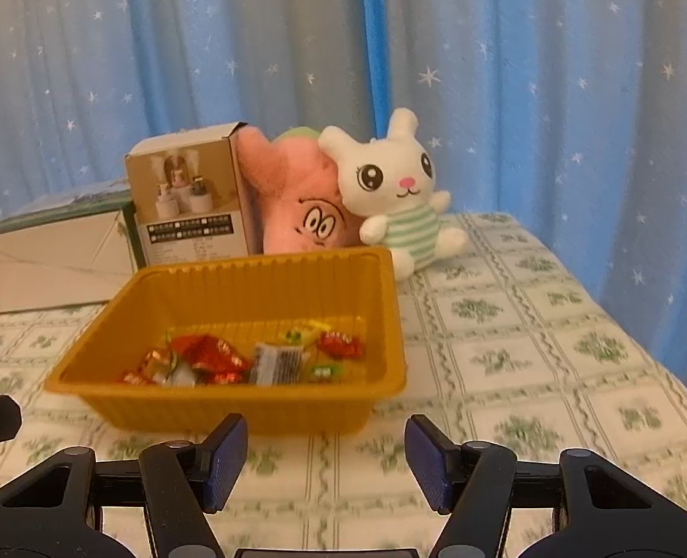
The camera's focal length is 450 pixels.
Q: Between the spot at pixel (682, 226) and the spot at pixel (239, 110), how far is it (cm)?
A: 80.8 cm
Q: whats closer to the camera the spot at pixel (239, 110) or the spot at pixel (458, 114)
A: the spot at pixel (458, 114)
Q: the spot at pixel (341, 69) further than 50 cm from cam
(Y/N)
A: Y
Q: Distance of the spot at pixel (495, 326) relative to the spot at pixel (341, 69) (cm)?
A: 43.8 cm
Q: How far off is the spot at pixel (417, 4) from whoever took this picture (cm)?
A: 58.0 cm
